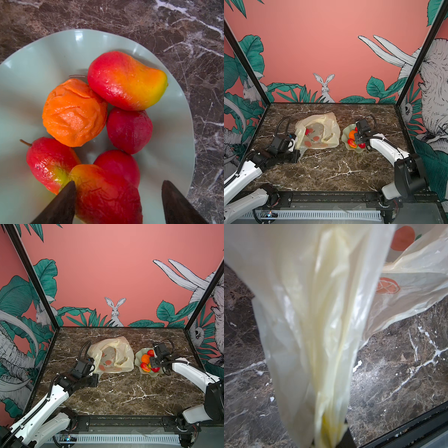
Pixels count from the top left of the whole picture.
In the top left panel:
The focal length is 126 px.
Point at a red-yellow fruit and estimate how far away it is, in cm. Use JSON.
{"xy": [105, 194], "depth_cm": 8.4}
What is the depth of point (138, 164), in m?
0.171
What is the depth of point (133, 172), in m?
0.139
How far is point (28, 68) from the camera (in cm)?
13.4
